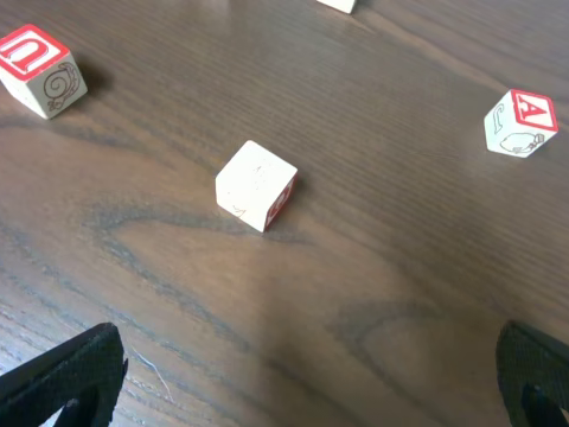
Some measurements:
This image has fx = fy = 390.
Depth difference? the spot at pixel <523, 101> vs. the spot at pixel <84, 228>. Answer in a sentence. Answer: The additional distance from the camera to the spot at pixel <523, 101>, beyond the spot at pixel <84, 228>, is 4.2 centimeters.
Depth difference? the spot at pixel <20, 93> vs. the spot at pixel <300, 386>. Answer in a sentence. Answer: The additional distance from the camera to the spot at pixel <20, 93>, beyond the spot at pixel <300, 386>, is 3.1 centimeters.
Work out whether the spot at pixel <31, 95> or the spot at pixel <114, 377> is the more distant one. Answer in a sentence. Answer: Comparing how far the spot at pixel <31, 95> and the spot at pixel <114, 377> are from the camera, the farther is the spot at pixel <31, 95>.
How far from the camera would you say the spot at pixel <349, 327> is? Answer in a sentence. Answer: The spot at pixel <349, 327> is at a depth of 19.3 centimeters.
